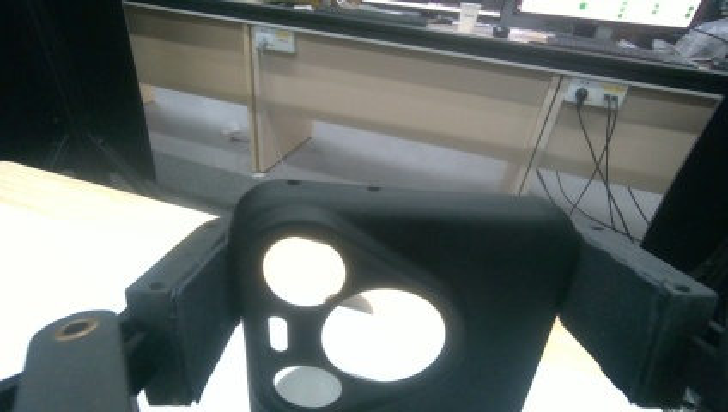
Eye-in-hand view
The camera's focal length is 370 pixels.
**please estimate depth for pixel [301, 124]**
~208.2cm

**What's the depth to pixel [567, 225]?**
~8.2cm

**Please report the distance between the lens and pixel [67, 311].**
~29.4cm

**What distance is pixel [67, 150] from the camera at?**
~131.2cm

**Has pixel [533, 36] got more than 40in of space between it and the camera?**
yes

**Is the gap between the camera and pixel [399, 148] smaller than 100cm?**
no

